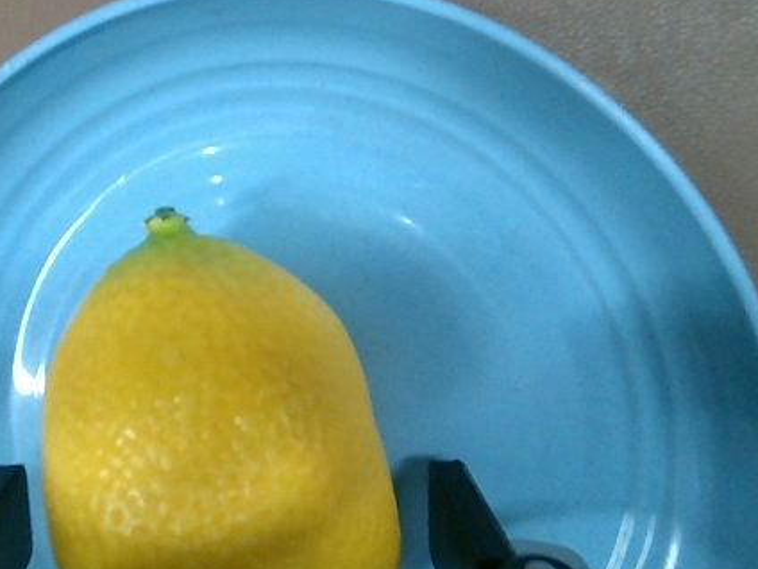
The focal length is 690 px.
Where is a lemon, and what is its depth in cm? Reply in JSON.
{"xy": [222, 494], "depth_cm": 10.0}
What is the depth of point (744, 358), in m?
0.120
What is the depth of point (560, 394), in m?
0.141
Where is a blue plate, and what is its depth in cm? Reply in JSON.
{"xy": [547, 303], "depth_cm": 14.0}
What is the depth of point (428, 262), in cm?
14.7
